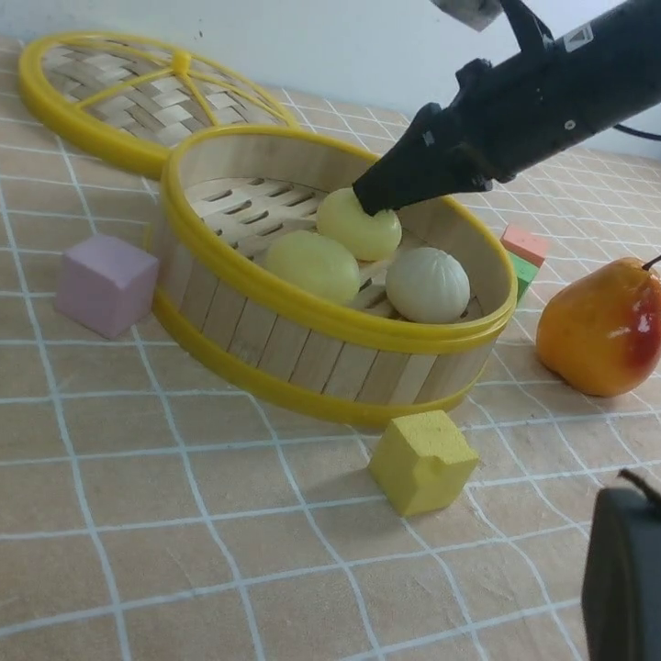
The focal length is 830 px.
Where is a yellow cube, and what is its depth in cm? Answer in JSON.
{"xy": [422, 462], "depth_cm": 38.9}
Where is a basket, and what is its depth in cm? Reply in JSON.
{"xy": [353, 365], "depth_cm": 41.9}
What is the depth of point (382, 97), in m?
0.880
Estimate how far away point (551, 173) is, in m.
0.945
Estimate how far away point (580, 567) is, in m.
0.414
